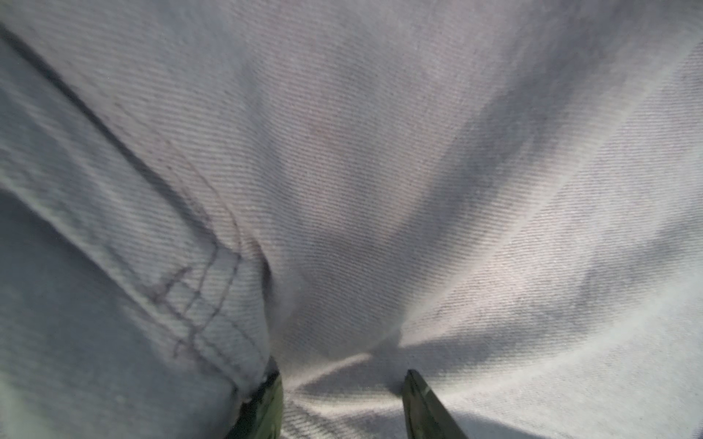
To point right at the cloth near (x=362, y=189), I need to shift 0.8 cm to the right and 6.3 cm up.
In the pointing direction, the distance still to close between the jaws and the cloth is 2.1 cm.
